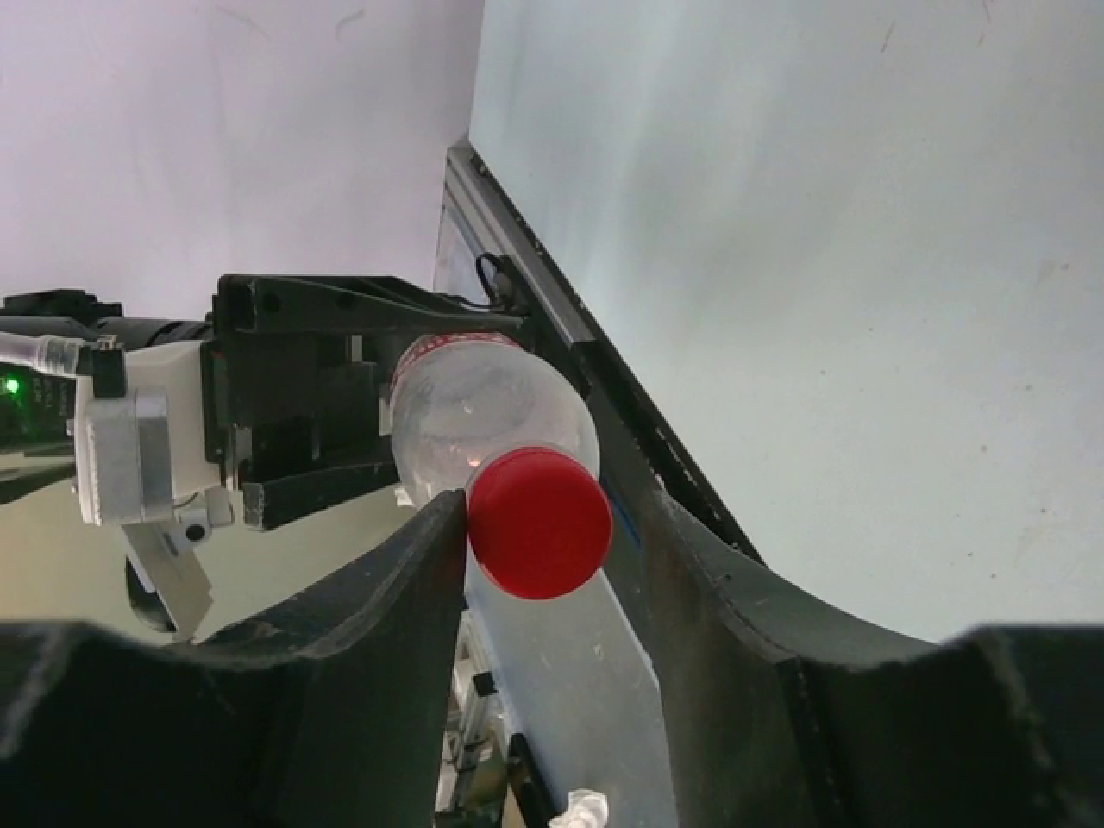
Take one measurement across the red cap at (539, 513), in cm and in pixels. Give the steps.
Real size ≈ 3.2 cm
Endpoints: (539, 447), (539, 597)
Apparent size = 597 - 447 = 150 px
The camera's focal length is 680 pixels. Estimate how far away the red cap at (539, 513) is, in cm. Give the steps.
Distance from the camera = focal length * real size / apparent size = 680 * 3.2 / 150 = 14.5 cm
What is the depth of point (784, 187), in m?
0.322
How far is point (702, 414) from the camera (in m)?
0.402
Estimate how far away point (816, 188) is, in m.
0.304
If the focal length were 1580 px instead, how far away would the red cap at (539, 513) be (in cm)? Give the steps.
Distance from the camera = focal length * real size / apparent size = 1580 * 3.2 / 150 = 33.7 cm
